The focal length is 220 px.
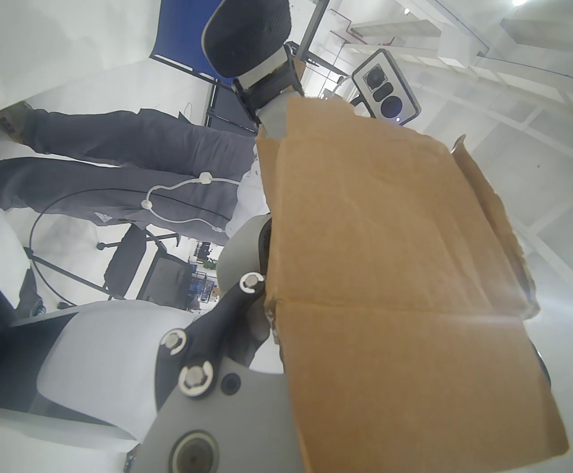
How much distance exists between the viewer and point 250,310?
0.080 m

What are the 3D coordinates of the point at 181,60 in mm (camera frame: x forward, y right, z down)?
(452, -213, -388)

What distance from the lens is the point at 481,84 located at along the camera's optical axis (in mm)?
4061

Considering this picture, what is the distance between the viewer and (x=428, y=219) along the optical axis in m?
0.084

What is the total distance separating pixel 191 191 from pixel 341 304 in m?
0.724

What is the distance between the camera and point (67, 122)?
2.309 feet

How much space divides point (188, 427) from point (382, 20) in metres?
8.086

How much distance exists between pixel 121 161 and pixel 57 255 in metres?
0.976

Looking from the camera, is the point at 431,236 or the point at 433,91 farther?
the point at 433,91

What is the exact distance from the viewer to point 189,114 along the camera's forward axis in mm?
3086

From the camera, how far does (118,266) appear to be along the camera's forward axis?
1.237m

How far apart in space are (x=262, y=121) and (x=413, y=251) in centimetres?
15.5

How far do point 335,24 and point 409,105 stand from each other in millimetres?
7860

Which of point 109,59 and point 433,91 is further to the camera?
point 433,91

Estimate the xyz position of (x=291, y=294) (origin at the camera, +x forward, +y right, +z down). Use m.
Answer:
(0.064, 0.004, 0.017)

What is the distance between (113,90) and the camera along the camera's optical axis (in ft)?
4.247

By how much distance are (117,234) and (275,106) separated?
228.0 cm

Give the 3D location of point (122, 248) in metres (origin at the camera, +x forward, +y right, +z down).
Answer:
(1.255, -0.932, 0.075)

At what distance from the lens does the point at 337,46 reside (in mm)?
5880

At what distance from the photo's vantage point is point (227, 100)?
3.706 metres

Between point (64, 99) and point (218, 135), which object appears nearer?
point (218, 135)

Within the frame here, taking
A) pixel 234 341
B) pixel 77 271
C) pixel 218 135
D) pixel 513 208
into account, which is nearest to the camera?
pixel 234 341

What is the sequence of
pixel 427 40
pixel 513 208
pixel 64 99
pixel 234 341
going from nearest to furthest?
1. pixel 234 341
2. pixel 64 99
3. pixel 513 208
4. pixel 427 40
